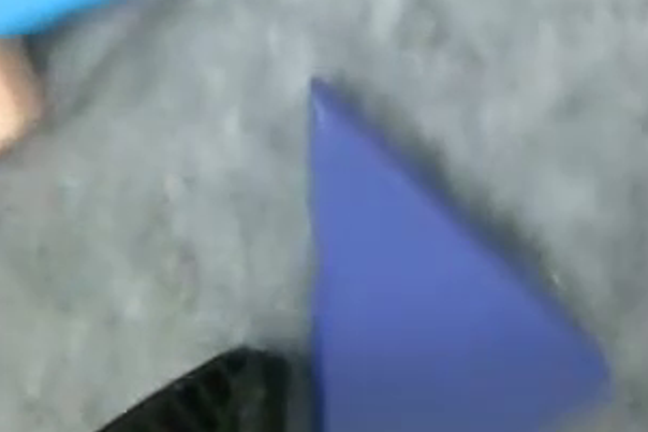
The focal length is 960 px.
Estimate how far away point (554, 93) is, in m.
0.107
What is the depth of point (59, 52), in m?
0.101
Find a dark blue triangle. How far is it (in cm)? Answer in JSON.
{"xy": [408, 334], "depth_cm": 10.9}
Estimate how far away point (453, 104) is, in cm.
10.6
